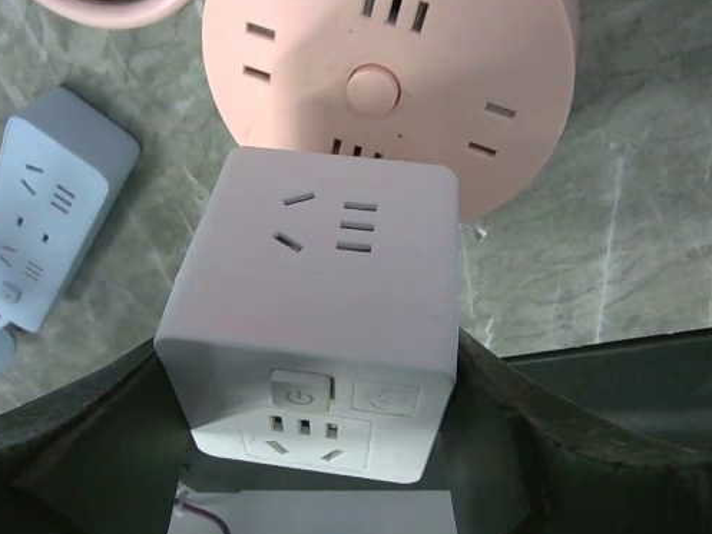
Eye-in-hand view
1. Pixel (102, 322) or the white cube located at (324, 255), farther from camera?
That's pixel (102, 322).
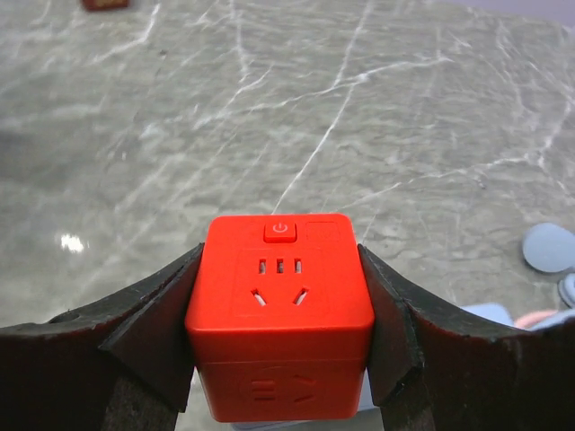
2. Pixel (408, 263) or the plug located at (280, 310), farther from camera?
That's pixel (408, 263).
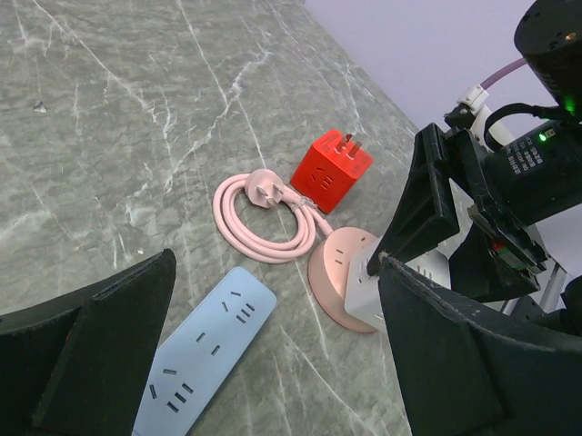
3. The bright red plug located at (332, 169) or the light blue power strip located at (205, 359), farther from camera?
That's the bright red plug.
